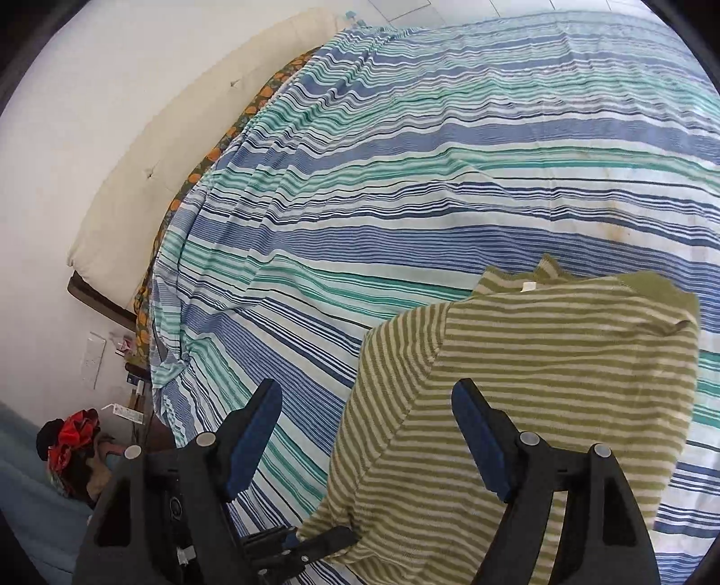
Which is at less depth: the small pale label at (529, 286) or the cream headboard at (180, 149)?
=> the small pale label
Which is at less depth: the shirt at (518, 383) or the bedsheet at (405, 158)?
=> the shirt
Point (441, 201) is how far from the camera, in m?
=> 0.26 meters
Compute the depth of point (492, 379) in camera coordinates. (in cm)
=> 16 centimeters
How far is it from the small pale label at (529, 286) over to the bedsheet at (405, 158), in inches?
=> 10 inches
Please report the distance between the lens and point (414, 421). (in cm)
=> 18 centimeters
